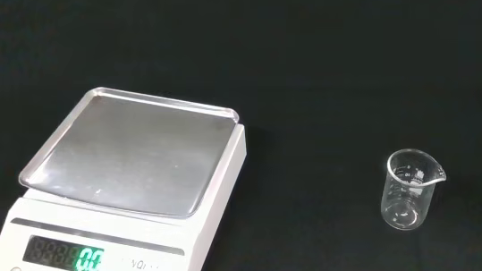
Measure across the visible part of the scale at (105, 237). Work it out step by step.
Real size ≈ 19.6 cm
Opposite edges: (21, 182), (217, 226)
Size in pixels = √((217 - 21)² + (226 - 182)²) = 201 px
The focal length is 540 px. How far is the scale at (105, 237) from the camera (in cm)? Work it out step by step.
Depth = focal length · real size / size in pixels = 540 · 19.6 / 201 = 52.7 cm
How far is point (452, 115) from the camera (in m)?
0.741
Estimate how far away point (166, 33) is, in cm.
86.5
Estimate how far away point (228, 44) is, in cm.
85.0
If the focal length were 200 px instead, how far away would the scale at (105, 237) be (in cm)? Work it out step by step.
Depth = focal length · real size / size in pixels = 200 · 19.6 / 201 = 19.5 cm
